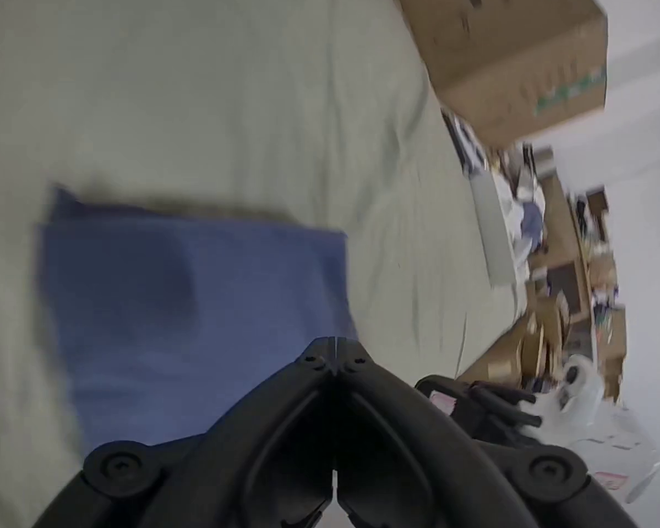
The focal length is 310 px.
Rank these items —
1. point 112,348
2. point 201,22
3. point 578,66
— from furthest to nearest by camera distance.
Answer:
point 578,66 → point 201,22 → point 112,348

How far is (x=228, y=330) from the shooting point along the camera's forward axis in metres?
0.20

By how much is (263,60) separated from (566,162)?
2.93 meters

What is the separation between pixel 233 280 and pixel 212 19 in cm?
24.8

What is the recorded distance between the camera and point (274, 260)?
0.778ft

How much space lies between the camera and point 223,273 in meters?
0.20

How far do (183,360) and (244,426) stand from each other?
13.5 cm

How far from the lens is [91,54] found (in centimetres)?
14.5

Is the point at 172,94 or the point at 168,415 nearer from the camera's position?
the point at 168,415

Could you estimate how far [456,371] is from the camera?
1.510ft

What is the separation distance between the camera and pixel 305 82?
0.31 metres

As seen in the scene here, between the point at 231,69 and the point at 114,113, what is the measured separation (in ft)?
0.40

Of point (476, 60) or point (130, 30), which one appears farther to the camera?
point (476, 60)

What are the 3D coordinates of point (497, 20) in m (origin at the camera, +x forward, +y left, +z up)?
(0.529, -0.418, 0.580)

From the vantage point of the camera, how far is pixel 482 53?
57.5cm

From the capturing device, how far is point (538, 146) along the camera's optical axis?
2097mm

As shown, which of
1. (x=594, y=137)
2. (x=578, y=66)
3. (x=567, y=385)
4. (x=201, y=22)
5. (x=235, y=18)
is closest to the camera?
(x=567, y=385)

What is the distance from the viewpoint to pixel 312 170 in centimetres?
29.8

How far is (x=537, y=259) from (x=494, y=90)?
0.99 meters

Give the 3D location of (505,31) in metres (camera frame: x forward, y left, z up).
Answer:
(0.523, -0.426, 0.539)

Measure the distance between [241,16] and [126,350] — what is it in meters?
0.33

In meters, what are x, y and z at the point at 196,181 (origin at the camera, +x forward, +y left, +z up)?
(0.208, 0.097, 0.057)
